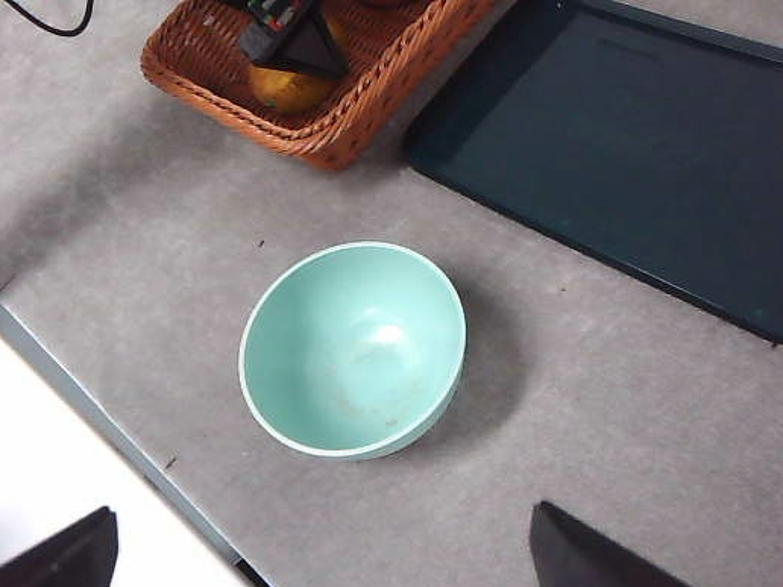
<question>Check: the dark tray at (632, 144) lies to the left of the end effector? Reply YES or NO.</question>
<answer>NO</answer>
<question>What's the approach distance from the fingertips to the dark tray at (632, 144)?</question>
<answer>313 mm</answer>
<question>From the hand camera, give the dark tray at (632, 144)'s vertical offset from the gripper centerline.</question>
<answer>Up by 45 mm</answer>
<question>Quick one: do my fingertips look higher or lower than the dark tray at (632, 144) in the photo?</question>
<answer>Lower</answer>
